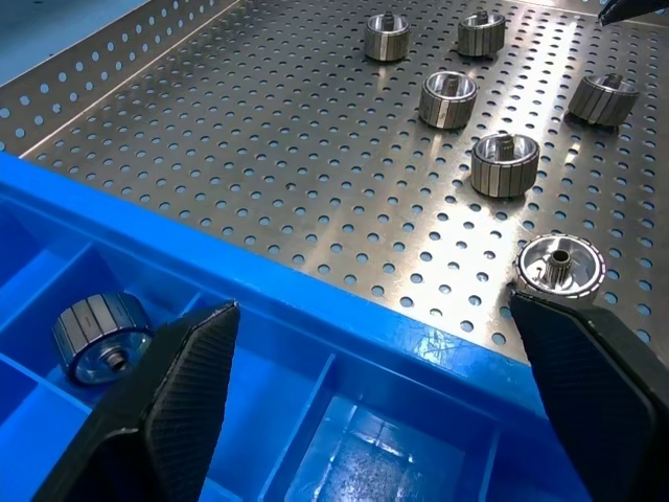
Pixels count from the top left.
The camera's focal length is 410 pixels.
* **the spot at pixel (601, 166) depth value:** 0.286 metres
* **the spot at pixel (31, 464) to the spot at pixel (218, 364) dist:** 0.140 metres
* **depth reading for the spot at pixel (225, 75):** 0.372 metres
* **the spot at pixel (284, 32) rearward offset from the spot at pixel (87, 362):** 0.255 metres
